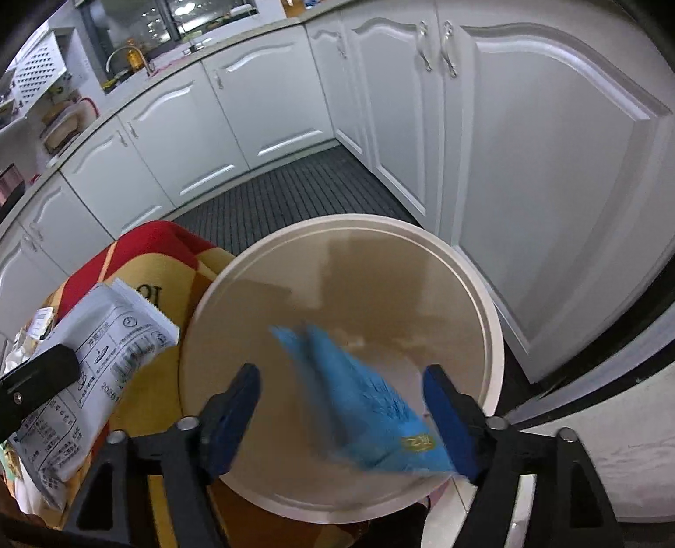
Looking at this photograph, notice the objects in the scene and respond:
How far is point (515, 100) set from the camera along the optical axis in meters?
0.251

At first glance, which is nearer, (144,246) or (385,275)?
(144,246)

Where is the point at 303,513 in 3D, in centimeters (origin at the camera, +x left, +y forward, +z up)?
(2.1, 11.5, -14.4)

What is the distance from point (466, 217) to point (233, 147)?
1111 millimetres

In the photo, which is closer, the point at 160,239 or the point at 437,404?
the point at 437,404

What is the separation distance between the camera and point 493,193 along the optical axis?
406 mm

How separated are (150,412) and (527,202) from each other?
50.1cm

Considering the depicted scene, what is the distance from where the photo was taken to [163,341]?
112mm

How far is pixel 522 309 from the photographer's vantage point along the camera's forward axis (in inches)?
17.10

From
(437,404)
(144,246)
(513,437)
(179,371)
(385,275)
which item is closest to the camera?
(513,437)

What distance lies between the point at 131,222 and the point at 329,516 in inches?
63.92

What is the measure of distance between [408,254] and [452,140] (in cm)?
34.7

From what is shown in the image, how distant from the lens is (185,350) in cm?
19.8

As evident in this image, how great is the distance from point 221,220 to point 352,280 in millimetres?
1015

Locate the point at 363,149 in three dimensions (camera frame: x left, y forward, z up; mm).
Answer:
(-101, 961, 482)

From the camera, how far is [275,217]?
104.5cm

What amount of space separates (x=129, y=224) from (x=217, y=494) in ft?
5.129

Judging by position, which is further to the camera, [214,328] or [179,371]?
[214,328]

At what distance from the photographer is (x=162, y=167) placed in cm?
105.6

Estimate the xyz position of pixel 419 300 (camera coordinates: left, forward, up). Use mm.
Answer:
(-90, 285, -28)

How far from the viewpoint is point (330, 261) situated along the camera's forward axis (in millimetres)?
295

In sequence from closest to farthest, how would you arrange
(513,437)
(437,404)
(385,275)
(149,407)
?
(513,437), (437,404), (149,407), (385,275)

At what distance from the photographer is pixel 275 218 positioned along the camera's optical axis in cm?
104.1
